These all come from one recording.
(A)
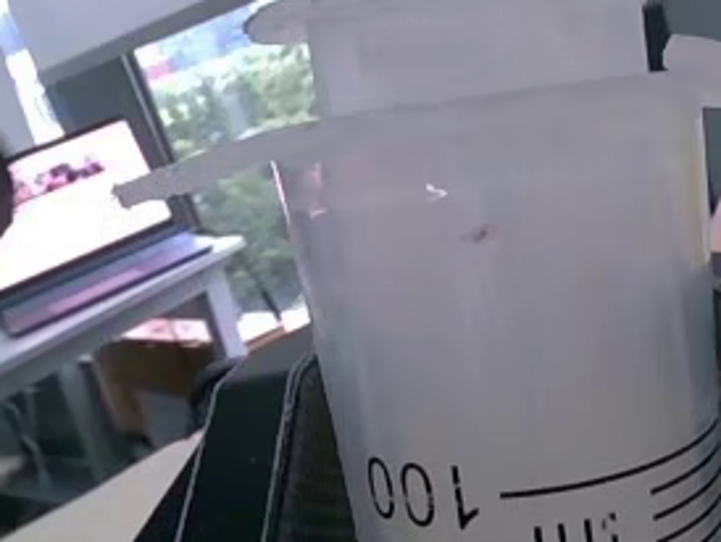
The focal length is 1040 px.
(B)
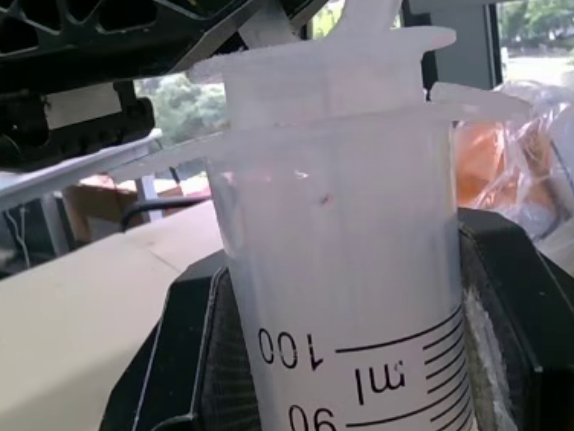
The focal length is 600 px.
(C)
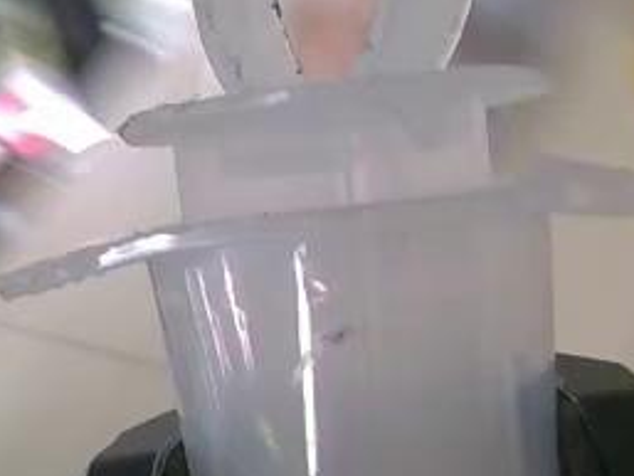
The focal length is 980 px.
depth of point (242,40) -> 3.3 in
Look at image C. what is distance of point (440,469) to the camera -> 2.9 in
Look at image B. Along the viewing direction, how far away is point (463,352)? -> 3.3 in
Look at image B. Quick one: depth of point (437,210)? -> 3.1 in
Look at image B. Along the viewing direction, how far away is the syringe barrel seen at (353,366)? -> 3.0 in
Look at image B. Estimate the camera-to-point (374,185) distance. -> 2.9 in
